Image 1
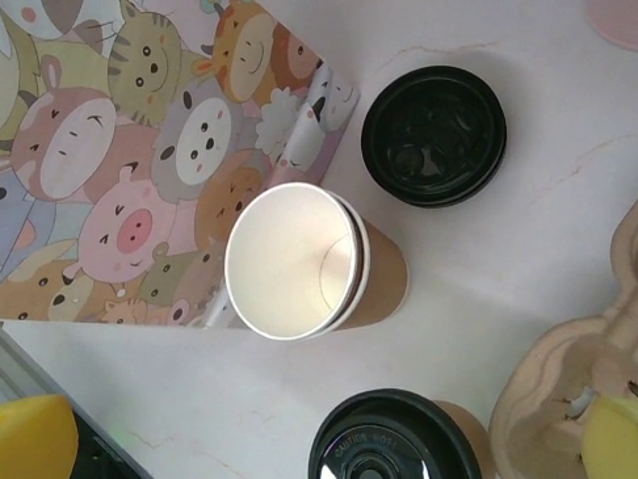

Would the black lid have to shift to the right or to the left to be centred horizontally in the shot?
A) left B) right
A)
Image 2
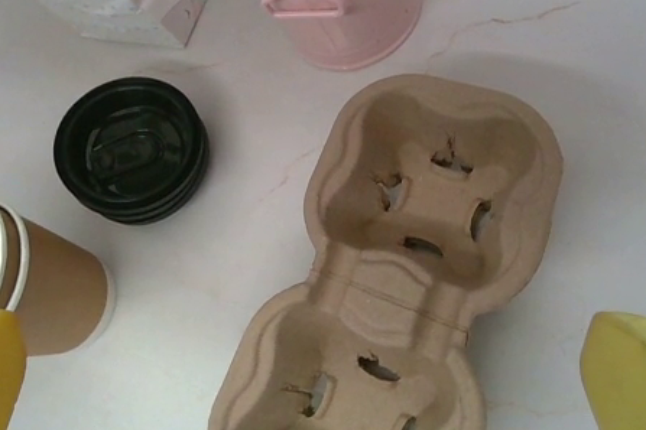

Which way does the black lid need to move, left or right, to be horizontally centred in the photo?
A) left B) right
B)
